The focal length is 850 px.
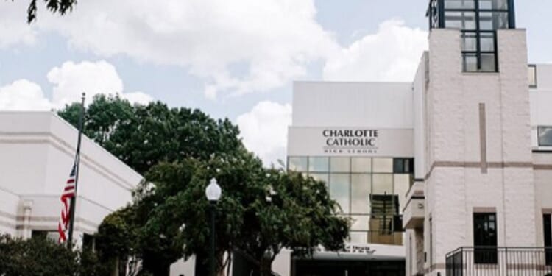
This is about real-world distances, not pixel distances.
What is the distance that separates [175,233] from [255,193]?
3.39 metres

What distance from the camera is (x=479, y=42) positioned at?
1232 inches

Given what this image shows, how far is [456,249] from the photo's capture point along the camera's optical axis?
91.4ft

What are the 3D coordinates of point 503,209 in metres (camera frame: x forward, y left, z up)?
(29.70, -7.92, -2.48)

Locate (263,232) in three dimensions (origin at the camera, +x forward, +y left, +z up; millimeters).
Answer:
(32062, 484, -3566)

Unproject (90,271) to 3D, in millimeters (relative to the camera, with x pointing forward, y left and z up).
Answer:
(27281, 5915, -4257)

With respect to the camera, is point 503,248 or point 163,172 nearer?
point 503,248

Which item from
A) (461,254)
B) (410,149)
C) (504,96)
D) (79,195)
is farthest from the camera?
(410,149)

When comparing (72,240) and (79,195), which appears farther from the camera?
(79,195)

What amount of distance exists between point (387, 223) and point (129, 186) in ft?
54.8

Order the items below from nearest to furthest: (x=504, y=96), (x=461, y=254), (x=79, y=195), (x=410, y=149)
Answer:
(x=461, y=254), (x=504, y=96), (x=79, y=195), (x=410, y=149)

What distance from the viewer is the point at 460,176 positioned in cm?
3006

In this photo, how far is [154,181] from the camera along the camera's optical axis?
3541 centimetres

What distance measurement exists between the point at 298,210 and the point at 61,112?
38736mm

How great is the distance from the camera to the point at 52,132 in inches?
1522

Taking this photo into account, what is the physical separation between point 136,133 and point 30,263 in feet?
130

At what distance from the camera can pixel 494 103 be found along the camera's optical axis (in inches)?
1197

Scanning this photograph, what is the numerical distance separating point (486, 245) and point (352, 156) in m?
26.3

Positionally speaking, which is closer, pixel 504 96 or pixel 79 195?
pixel 504 96

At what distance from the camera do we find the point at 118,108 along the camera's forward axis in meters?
66.1

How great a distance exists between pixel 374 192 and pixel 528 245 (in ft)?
86.2

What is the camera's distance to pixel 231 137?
64.6 meters

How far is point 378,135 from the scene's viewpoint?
55.5 metres
